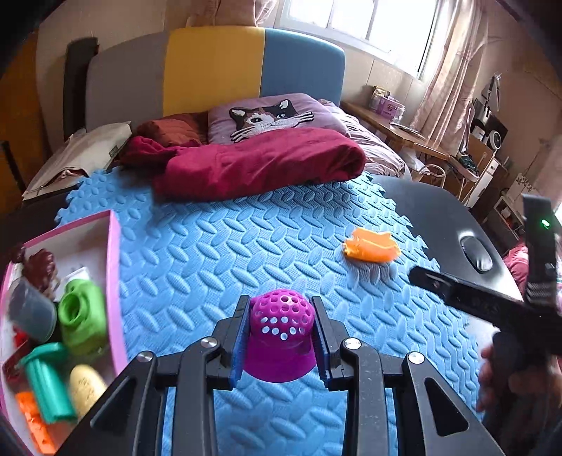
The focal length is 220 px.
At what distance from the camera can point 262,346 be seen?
0.330 ft

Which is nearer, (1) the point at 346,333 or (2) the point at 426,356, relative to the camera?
(1) the point at 346,333

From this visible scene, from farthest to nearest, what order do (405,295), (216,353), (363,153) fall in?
(363,153)
(405,295)
(216,353)

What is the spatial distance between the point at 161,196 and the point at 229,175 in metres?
0.096

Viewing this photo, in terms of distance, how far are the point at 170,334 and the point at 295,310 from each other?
0.371 feet

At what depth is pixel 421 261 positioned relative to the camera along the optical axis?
10.18 inches

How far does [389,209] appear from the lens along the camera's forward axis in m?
0.326

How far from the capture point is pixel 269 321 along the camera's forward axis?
0.323 ft

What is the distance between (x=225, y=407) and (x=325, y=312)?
10.6cm

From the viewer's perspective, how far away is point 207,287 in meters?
0.183

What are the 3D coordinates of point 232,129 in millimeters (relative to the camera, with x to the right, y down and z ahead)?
(-139, -345, 567)

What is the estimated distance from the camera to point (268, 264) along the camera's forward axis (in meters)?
0.211

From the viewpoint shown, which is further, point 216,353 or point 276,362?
point 276,362

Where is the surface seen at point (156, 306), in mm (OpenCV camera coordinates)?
(-106, 53, 160)

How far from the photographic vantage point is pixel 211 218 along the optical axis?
239 mm

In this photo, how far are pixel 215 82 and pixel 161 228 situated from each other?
71.1 centimetres

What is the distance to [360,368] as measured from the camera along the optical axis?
0.063 m

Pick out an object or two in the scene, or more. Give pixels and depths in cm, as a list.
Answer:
- purple perforated dome toy [280,336]: 9.5 cm
- blue foam mat [217,253]: 20.9 cm
